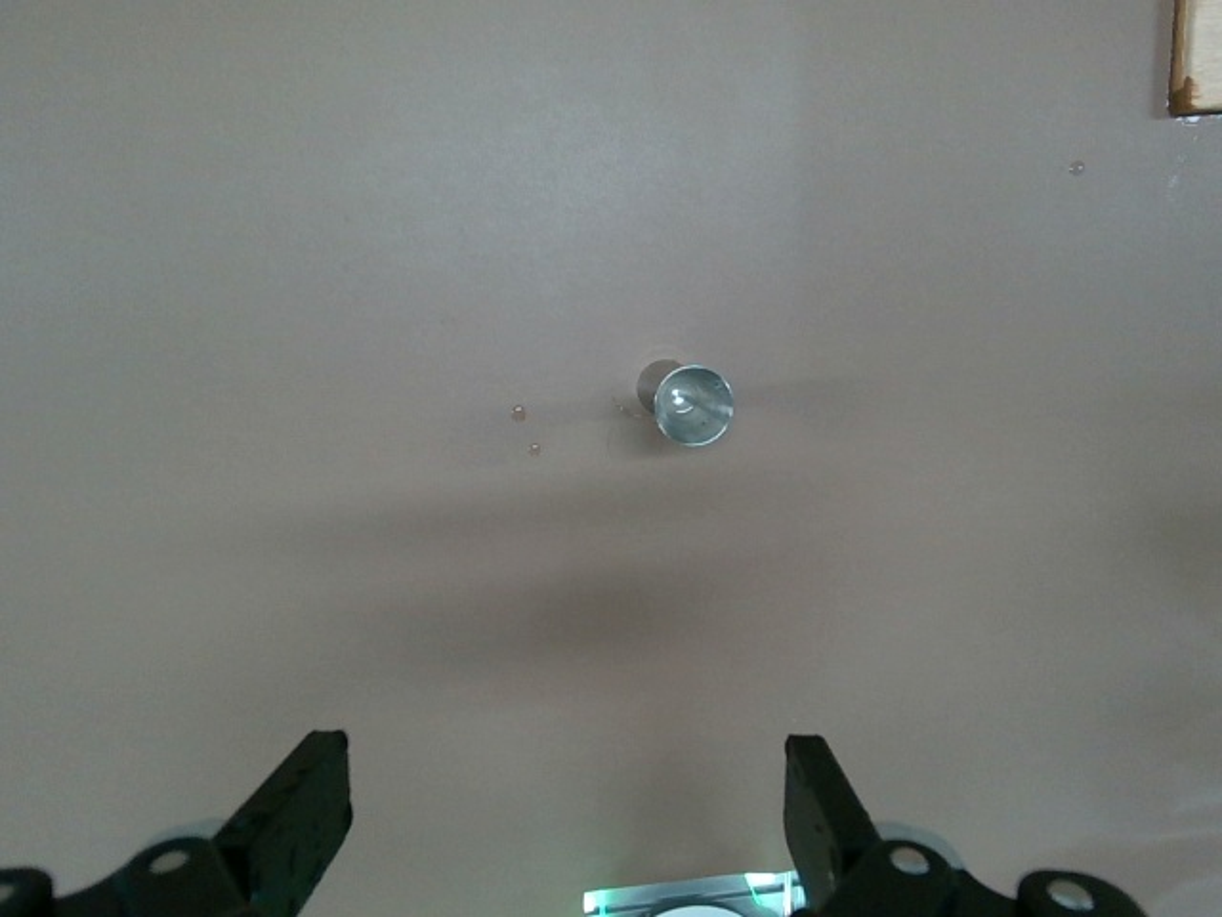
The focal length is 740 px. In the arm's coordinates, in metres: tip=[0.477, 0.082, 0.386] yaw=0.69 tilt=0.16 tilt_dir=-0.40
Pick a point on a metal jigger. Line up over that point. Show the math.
Metal jigger: pixel (690, 400)
Where the gripper would land: (562, 427)
Error right in the image ≈ 0.077 m
Error up in the image ≈ 0.034 m
Image right, in the arm's axes = (cos(yaw), sin(yaw)) = (cos(0.69), sin(0.69)) = (0.771, 0.637)
Image up, in the arm's axes = (-sin(yaw), cos(yaw)) = (-0.637, 0.771)
Move = error right · image right + error up · image up = 0.077 · (0.771, 0.637) + 0.034 · (-0.637, 0.771) = (0.038, 0.075) m
Goal = tip + move = (0.477, 0.082) + (0.038, 0.075) = (0.515, 0.157) m
Distance to move = √(0.038² + 0.075²) = 0.084 m
Lined up to begin with (within 0.02 m)? 0.084 ≥ 0.02, so no
